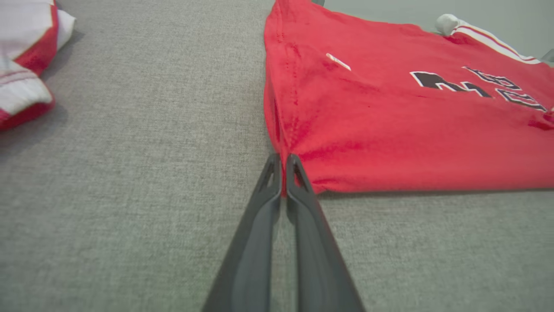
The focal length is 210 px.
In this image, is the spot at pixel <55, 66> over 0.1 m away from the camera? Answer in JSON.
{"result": true}

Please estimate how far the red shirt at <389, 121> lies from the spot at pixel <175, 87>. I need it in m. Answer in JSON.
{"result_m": 0.150}

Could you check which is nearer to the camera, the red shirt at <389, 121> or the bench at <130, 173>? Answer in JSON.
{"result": "bench"}

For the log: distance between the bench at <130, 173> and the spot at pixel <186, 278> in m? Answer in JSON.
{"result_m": 0.059}

